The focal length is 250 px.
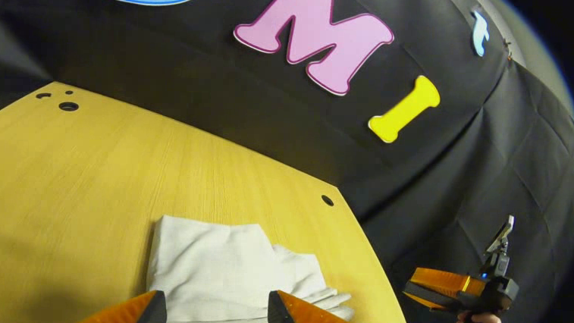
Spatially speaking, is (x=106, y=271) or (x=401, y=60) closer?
(x=106, y=271)

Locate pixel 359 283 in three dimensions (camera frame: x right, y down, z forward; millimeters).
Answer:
(205, 336, 532)

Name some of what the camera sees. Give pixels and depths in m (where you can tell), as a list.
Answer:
- black cloth wall [162,76]: 0.510 m
- trousers [223,280]

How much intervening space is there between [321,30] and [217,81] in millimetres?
291

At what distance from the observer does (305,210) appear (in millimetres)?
659

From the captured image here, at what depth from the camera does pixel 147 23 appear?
394 mm

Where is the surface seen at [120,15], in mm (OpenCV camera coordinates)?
(-331, -399, 359)

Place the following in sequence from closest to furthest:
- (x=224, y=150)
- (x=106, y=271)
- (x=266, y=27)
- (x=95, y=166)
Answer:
(x=106, y=271) → (x=95, y=166) → (x=266, y=27) → (x=224, y=150)

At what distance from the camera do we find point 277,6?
1.434 feet

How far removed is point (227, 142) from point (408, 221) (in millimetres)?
755

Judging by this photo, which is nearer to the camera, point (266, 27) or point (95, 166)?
point (95, 166)

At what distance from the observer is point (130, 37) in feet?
1.344

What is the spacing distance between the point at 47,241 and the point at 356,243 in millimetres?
755

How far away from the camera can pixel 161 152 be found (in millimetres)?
484

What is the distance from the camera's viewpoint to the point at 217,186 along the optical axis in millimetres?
511

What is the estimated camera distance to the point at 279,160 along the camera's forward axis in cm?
78.0

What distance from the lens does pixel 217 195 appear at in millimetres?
486

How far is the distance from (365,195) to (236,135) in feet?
1.942
